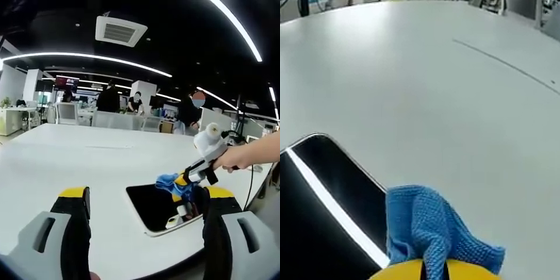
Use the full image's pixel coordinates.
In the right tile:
Input: What's the camera depth reading for the cleaning cloth at x=437, y=238?
Output: Roughly 107 millimeters.
Input: In this picture, how far from the camera is the surface at x=395, y=155?
Output: Roughly 186 millimeters.
Input: Where along the depth axis is the white table at x=495, y=114, counting from the camera?
Output: Roughly 250 millimeters.
Input: Could you estimate how far the surface at x=430, y=232 is from the camera?
Output: Roughly 112 millimeters.
Input: what is distance of the surface at x=540, y=8 to the camera
Output: Roughly 1408 millimeters.
Input: Distance of the cleaning cloth at x=437, y=238 relative to the surface at x=395, y=155?
Output: Roughly 91 millimeters.
Input: I'd like the distance from the camera to the surface at x=558, y=190.
Output: Roughly 177 millimeters.
